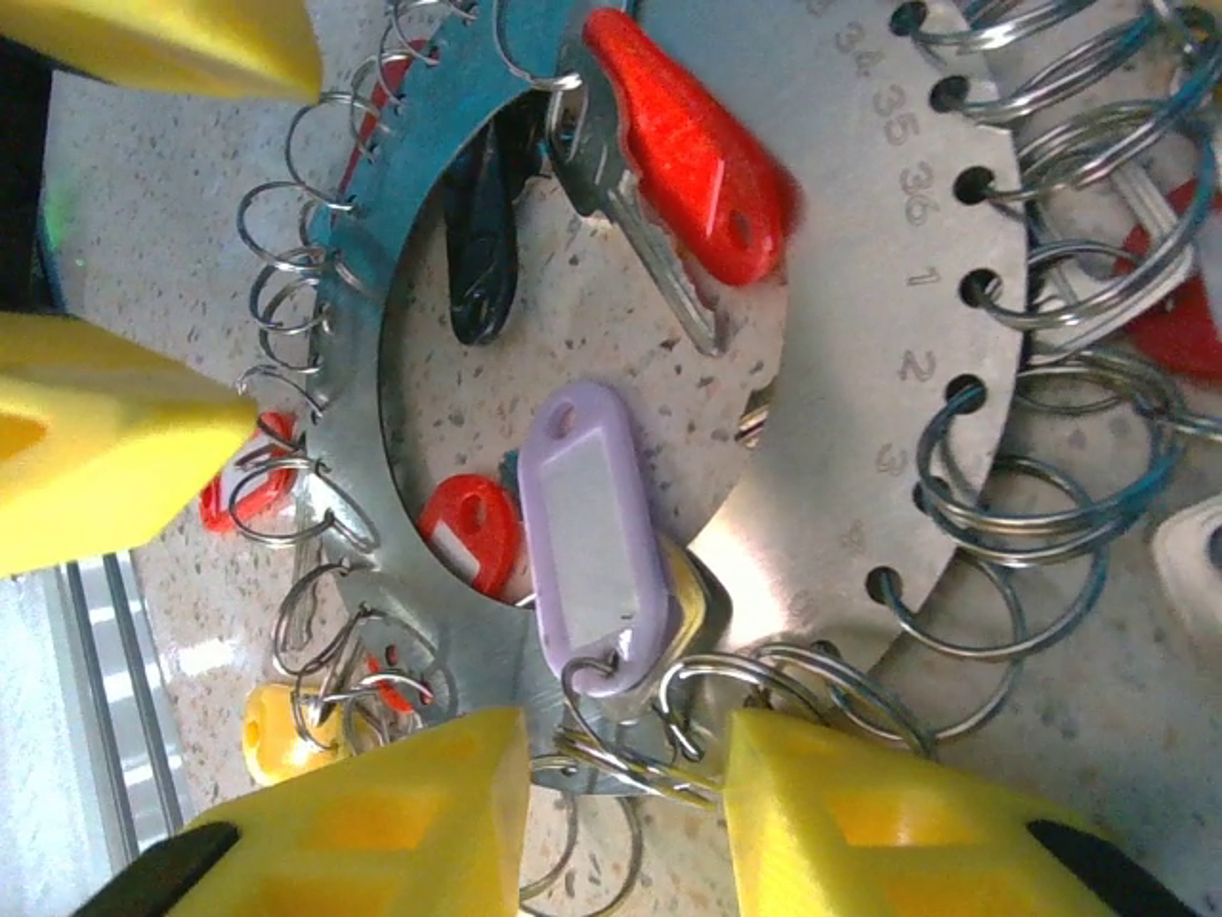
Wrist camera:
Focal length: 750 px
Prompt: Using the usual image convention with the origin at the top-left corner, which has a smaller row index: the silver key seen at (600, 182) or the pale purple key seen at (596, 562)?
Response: The silver key

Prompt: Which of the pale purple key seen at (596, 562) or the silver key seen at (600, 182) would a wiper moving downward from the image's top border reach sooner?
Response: The silver key

